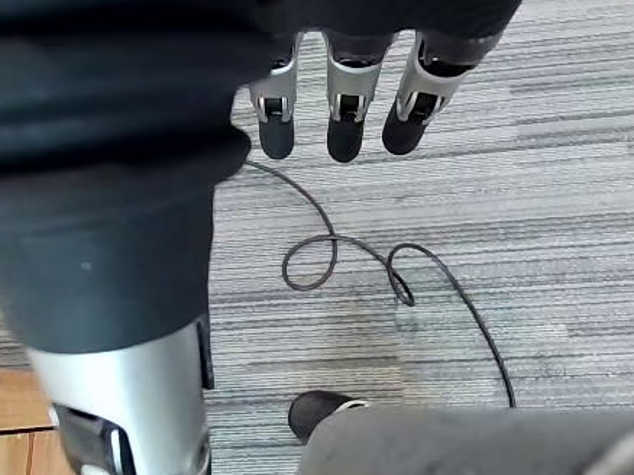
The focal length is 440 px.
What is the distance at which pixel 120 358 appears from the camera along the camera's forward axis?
6.2 cm

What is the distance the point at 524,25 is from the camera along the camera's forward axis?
74.8cm

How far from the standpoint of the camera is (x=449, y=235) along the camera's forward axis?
2.029 feet

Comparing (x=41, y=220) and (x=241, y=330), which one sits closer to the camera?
(x=41, y=220)

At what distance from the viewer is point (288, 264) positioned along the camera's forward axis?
620 mm

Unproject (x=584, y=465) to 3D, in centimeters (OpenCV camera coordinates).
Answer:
(6.0, 5.2, 10.0)

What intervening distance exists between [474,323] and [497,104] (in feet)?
1.113

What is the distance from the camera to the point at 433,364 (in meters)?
0.554

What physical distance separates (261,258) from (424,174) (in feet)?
0.877

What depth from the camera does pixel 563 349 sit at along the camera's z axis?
550mm

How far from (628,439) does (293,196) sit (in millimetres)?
579

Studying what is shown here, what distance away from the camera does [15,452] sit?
263mm

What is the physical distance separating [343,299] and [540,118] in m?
0.397

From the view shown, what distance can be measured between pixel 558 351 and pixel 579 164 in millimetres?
268

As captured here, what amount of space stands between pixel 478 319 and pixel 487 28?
529 mm

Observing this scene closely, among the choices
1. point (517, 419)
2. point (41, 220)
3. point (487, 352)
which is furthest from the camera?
point (487, 352)

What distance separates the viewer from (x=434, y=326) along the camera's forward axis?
22.51 inches

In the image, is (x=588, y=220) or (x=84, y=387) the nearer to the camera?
(x=84, y=387)

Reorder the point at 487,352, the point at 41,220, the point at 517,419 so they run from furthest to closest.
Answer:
the point at 487,352, the point at 517,419, the point at 41,220

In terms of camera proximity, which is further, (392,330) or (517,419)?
(392,330)

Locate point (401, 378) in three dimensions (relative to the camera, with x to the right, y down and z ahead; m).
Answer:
(0.106, 0.178, 0.549)

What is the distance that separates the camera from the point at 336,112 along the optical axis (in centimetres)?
17.7

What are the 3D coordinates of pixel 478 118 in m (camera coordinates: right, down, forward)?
(0.240, -0.177, 0.688)
